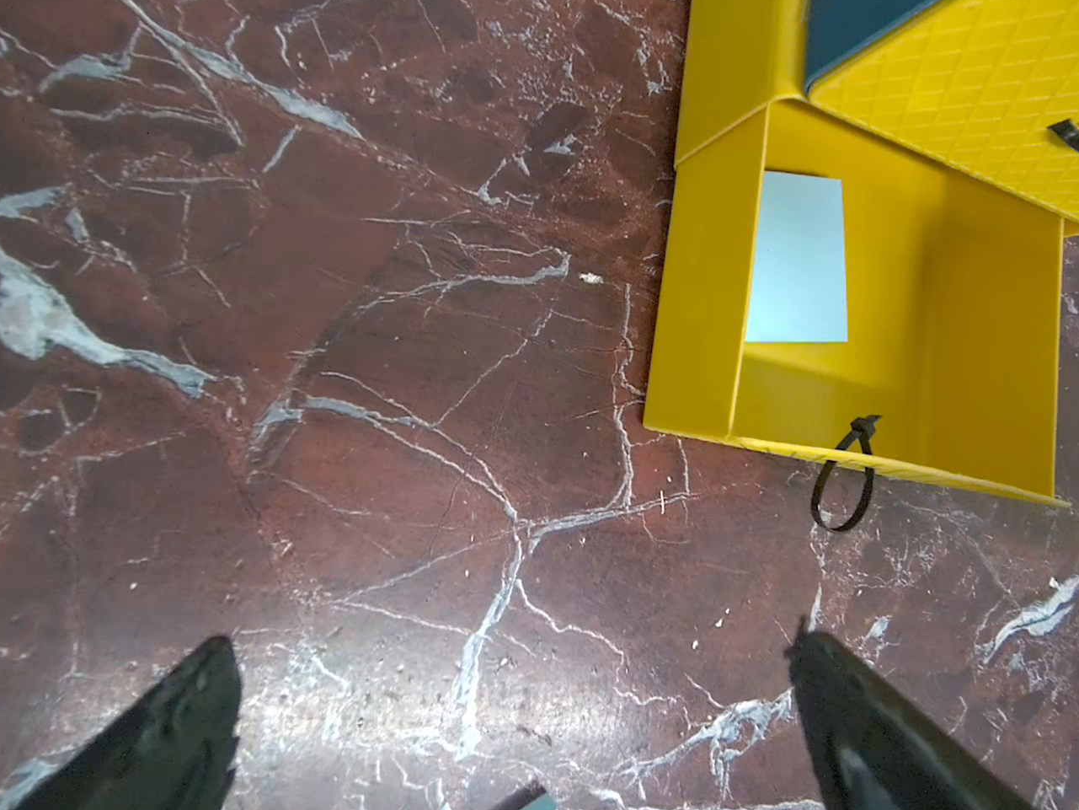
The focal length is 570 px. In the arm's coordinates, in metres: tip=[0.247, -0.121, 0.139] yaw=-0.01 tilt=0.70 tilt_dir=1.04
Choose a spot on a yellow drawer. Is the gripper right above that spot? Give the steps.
Yellow drawer: at (1032, 52)
Where the gripper would land: (383, 524)
Error right in the picture: about 0.160 m
Error up in the picture: about 0.135 m
Picture right, in the arm's axes = (cos(yaw), sin(yaw)) = (cos(-0.01), sin(-0.01)) = (1.000, -0.010)
Picture up, in the arm's axes = (-sin(yaw), cos(yaw)) = (0.010, 1.000)
Move = error right * picture right + error up * picture up = 0.160 * (1.000, -0.010) + 0.135 * (0.010, 1.000) = (0.161, 0.133) m
Target = tip + move = (0.247, -0.121) + (0.161, 0.133) = (0.408, 0.012) m
Distance to move = sqrt(0.161^2 + 0.133^2) = 0.209 m
Lined up (within 0.02 m)? 0.209 >= 0.02, so no
